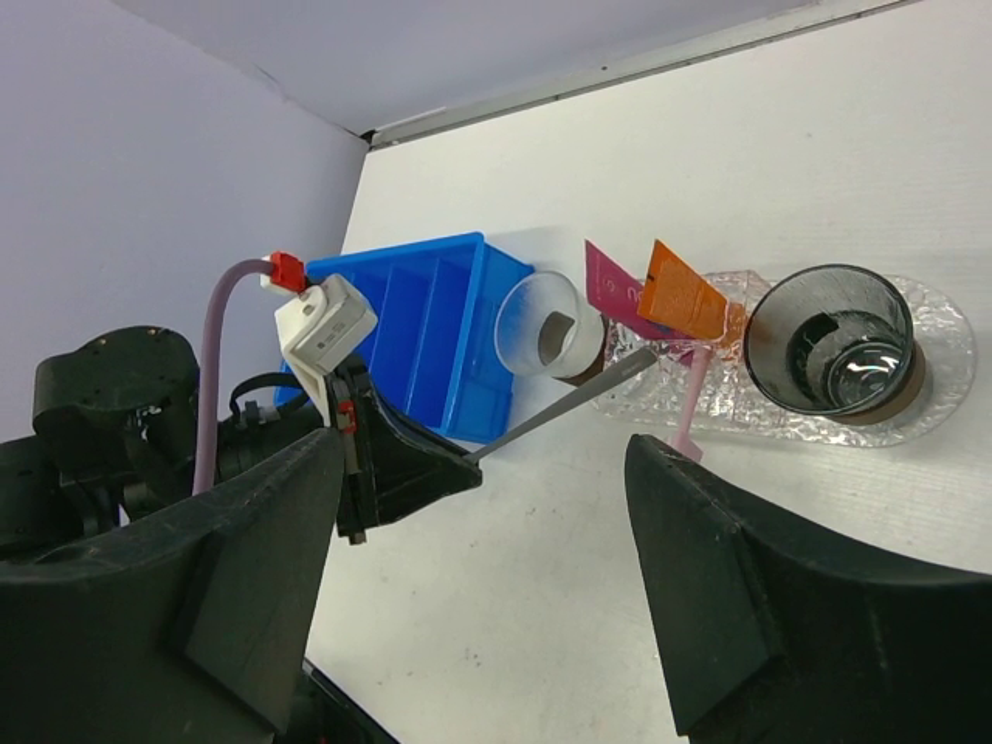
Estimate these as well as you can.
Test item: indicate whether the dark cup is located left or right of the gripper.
Right
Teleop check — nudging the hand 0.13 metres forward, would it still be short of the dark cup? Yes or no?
Yes
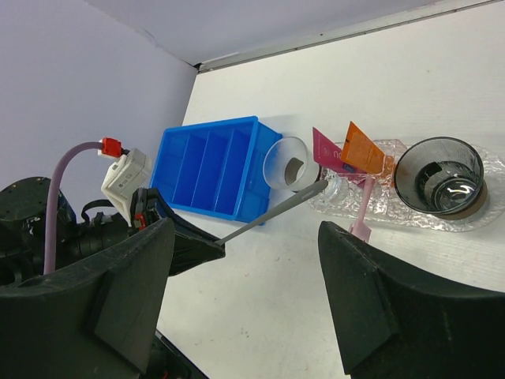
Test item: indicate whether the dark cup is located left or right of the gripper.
Right
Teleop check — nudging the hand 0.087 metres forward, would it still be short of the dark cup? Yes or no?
Yes
